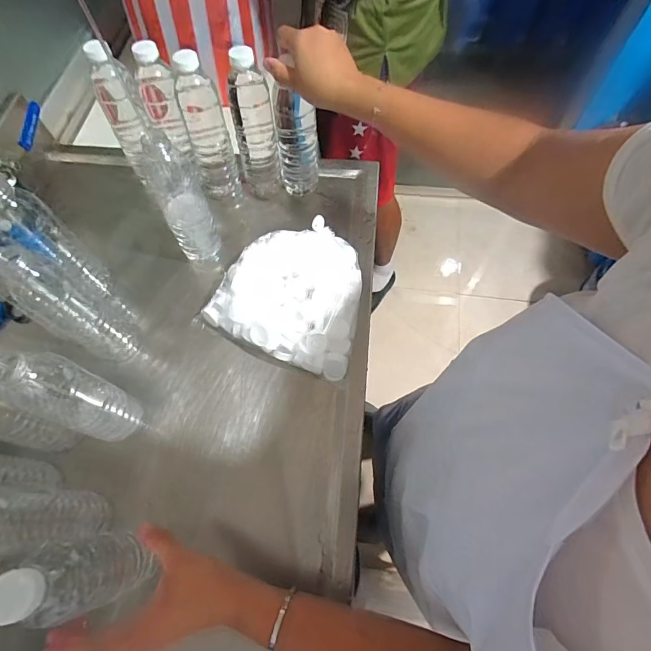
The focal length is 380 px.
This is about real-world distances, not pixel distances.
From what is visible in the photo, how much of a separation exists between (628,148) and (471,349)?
0.18 metres

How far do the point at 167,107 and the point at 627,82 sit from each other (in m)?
1.53

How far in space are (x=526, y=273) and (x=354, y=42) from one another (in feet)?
4.01

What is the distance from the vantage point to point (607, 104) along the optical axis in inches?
54.14

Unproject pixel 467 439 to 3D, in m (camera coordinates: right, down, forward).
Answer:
(0.111, 0.089, 0.290)

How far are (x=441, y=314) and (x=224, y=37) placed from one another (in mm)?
1137

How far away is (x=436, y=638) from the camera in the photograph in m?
0.33

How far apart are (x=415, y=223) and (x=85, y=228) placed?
54.37 inches

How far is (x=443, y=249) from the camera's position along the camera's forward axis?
1738 millimetres

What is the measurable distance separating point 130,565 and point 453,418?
35.8cm

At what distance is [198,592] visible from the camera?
32.5 cm

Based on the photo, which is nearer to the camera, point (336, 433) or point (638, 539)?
point (638, 539)

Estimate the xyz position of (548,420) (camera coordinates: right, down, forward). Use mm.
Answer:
(136, 58, 226)

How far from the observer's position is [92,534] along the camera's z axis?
42.9 centimetres

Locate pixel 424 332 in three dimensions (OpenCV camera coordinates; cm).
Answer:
(38.9, 3.0, 148.3)

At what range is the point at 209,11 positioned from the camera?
2.257 ft

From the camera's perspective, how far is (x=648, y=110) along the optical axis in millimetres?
1377

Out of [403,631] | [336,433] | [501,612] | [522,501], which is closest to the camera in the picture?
[501,612]

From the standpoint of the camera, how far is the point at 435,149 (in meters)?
0.44

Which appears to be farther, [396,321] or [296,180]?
[396,321]

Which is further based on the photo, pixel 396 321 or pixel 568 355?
pixel 396 321

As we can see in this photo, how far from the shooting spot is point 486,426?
10.83 inches

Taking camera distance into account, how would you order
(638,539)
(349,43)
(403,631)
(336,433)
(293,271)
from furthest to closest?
1. (349,43)
2. (293,271)
3. (336,433)
4. (403,631)
5. (638,539)
